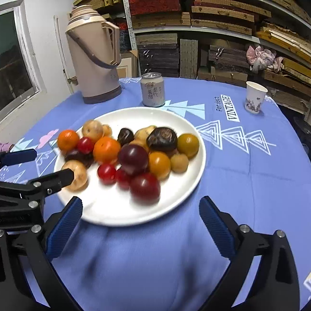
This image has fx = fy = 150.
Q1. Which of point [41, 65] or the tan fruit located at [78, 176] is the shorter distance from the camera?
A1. the tan fruit located at [78, 176]

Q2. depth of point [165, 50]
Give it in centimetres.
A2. 108.5 centimetres

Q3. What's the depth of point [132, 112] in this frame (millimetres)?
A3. 319 millimetres

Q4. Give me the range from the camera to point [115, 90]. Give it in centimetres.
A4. 48.1 centimetres

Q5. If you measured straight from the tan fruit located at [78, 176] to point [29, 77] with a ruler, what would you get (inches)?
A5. 58.1 inches

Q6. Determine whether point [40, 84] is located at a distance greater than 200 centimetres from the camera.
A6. no

